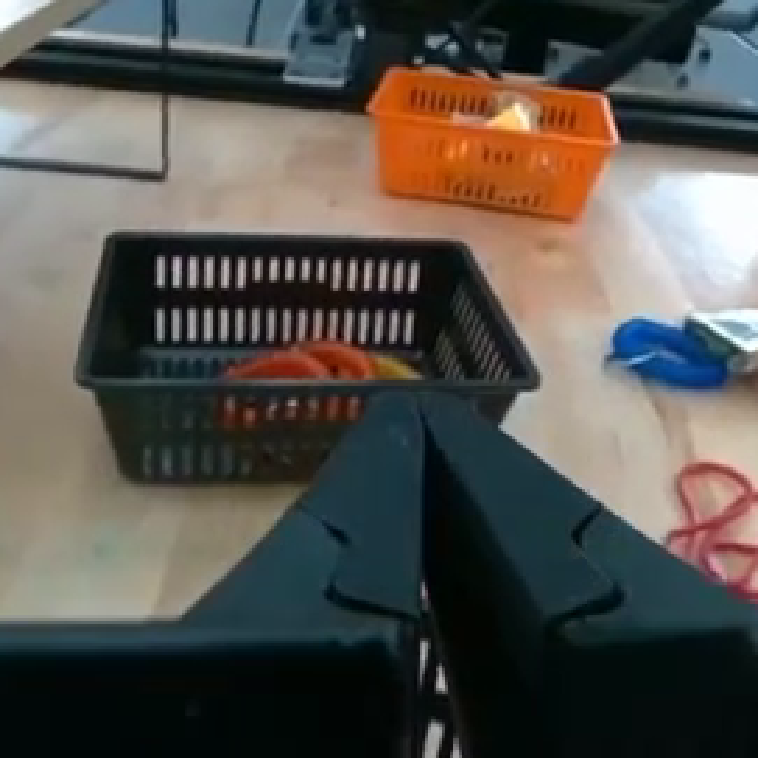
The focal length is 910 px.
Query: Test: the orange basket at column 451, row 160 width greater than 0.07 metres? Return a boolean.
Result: True
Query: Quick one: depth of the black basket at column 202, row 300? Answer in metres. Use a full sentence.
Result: The estimated depth of the black basket at column 202, row 300 from the camera is 0.400 metres.
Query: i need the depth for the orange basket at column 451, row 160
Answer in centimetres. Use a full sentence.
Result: In this image, the depth of the orange basket at column 451, row 160 is roughly 57.3 centimetres.
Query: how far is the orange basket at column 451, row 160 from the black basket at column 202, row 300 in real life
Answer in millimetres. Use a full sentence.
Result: The vector from the black basket at column 202, row 300 to the orange basket at column 451, row 160 has a length of 233 millimetres.
